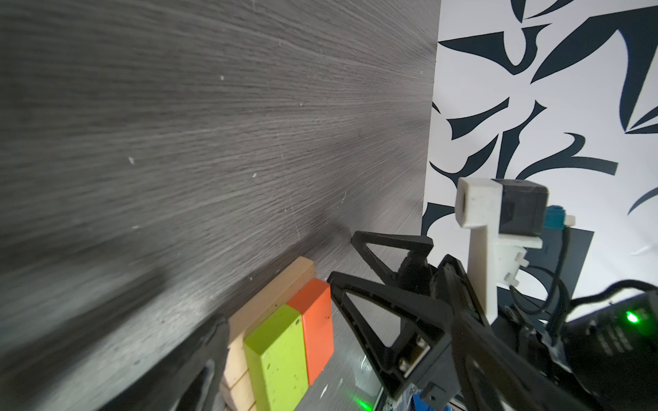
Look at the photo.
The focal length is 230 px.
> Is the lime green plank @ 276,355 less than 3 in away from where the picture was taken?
No
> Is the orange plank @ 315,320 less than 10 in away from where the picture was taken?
Yes
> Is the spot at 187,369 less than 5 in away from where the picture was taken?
Yes
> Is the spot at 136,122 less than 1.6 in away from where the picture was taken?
No
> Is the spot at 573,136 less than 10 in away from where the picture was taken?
No
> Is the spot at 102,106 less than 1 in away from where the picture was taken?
No
